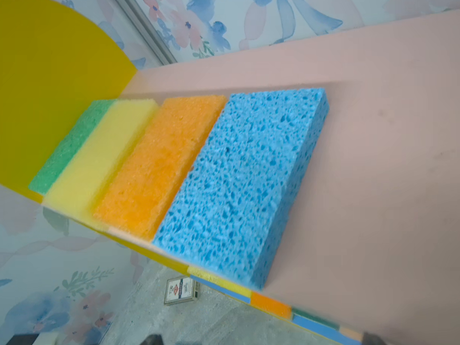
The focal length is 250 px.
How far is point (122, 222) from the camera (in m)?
0.171
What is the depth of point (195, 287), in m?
0.625
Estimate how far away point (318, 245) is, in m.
0.130
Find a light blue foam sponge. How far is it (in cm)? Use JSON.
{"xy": [224, 223], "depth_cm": 14.1}
